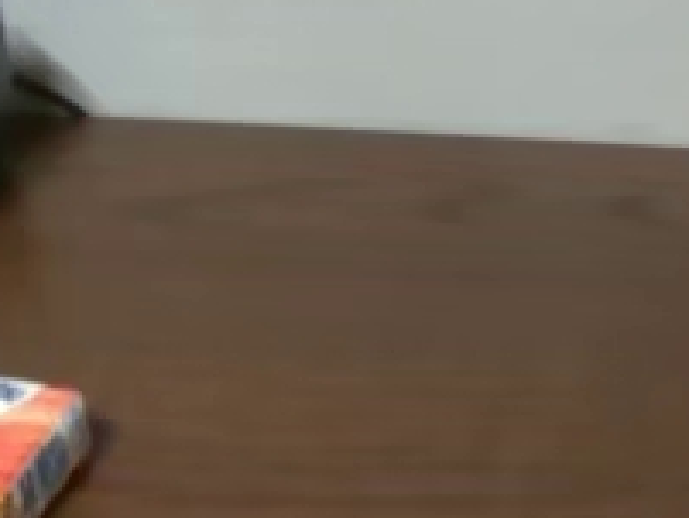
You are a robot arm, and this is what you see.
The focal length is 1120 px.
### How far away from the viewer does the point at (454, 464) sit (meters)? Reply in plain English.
The depth is 0.370 meters.

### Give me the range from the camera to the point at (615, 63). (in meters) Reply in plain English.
The camera is 0.574 meters from the point at (615, 63).

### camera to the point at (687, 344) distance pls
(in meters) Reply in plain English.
It's about 0.427 meters away.

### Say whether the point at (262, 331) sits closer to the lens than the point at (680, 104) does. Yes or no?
Yes.

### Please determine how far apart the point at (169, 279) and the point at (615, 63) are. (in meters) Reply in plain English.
approx 0.258 meters

